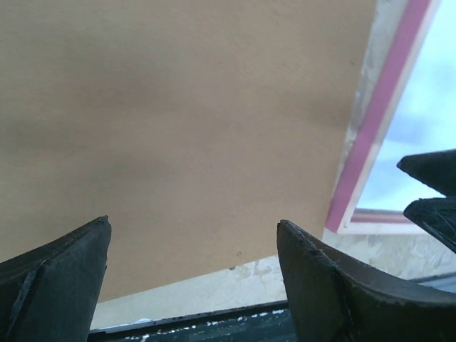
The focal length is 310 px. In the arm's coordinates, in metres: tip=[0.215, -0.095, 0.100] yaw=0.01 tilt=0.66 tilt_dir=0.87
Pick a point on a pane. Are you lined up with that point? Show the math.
Pane: at (452, 110)
Where the gripper would land if lowered straight down: (145, 170)
Error right in the image ~ 0.396 m
Error up in the image ~ 0.021 m
Image right, in the arm's axes = (cos(yaw), sin(yaw)) = (cos(0.01), sin(0.01)) = (1.000, 0.010)
Image up, in the arm's axes = (-sin(yaw), cos(yaw)) = (-0.010, 1.000)
Move = error right * image right + error up * image up = 0.396 * (1.000, 0.010) + 0.021 * (-0.010, 1.000) = (0.396, 0.025) m
Goal = tip + move = (0.215, -0.095) + (0.396, 0.025) = (0.611, -0.070) m
Distance to move = sqrt(0.396**2 + 0.025**2) = 0.397 m
Lined up (within 0.02 m)? 0.397 >= 0.02, so no
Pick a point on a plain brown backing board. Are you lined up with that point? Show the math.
Plain brown backing board: at (148, 112)
Where the gripper would land if lowered straight down: (145, 170)
Error right in the image ~ 0.004 m
Error up in the image ~ 0.041 m
Image right, in the arm's axes = (cos(yaw), sin(yaw)) = (cos(0.01), sin(0.01)) = (1.000, 0.010)
Image up, in the arm's axes = (-sin(yaw), cos(yaw)) = (-0.010, 1.000)
Move = error right * image right + error up * image up = 0.004 * (1.000, 0.010) + 0.041 * (-0.010, 1.000) = (0.004, 0.041) m
Goal = tip + move = (0.215, -0.095) + (0.004, 0.041) = (0.219, -0.054) m
Distance to move = sqrt(0.004**2 + 0.041**2) = 0.041 m
Lined up (within 0.02 m)? 0.041 >= 0.02, so no
